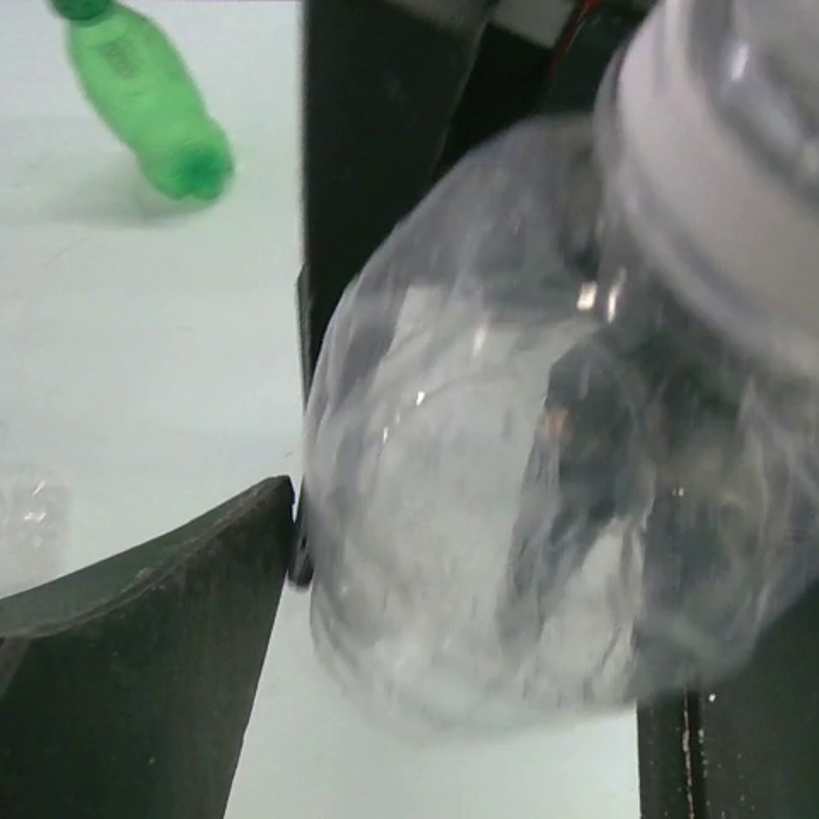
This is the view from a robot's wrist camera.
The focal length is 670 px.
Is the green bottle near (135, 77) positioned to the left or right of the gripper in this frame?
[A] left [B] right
[A]

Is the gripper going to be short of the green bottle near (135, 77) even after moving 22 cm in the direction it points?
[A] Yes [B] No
[A]

